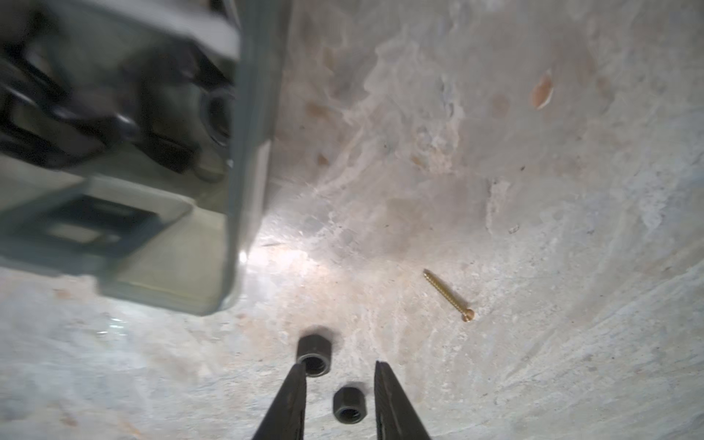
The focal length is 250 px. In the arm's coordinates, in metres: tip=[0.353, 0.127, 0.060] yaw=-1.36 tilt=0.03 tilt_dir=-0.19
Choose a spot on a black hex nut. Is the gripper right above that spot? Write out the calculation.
Black hex nut: at (348, 400)
Spot straight below the gripper: (336, 298)
Gap right in the image ≈ 0.009 m
Gap up in the image ≈ -0.074 m
Image right, in the arm's axes = (cos(yaw), sin(yaw)) = (cos(-1.36), sin(-1.36)) = (0.209, -0.978)
Image up, in the arm's axes = (-sin(yaw), cos(yaw)) = (0.978, 0.209)
Move = gap right × image right + gap up × image up = 0.009 × (0.209, -0.978) + (-0.074) × (0.978, 0.209) = (-0.070, -0.024) m
New position = tip + move = (0.353, 0.127) + (-0.070, -0.024) = (0.283, 0.103) m
Distance to move = √((-0.070)² + (-0.024)²) = 0.074 m
Lined up (within 0.02 m)? 0.074 ≥ 0.02, so no
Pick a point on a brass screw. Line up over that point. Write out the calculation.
Brass screw: at (468, 314)
Spot straight below the gripper: (336, 298)
Gap right in the image ≈ 0.073 m
Gap up in the image ≈ -0.007 m
Image right, in the arm's axes = (cos(yaw), sin(yaw)) = (cos(-1.36), sin(-1.36)) = (0.209, -0.978)
Image up, in the arm's axes = (-sin(yaw), cos(yaw)) = (0.978, 0.209)
Move = gap right × image right + gap up × image up = 0.073 × (0.209, -0.978) + (-0.007) × (0.978, 0.209) = (0.008, -0.073) m
New position = tip + move = (0.353, 0.127) + (0.008, -0.073) = (0.361, 0.054) m
Distance to move = √(0.008² + (-0.073)²) = 0.073 m
Lined up before moving (within 0.02 m)? 0.073 ≥ 0.02, so no
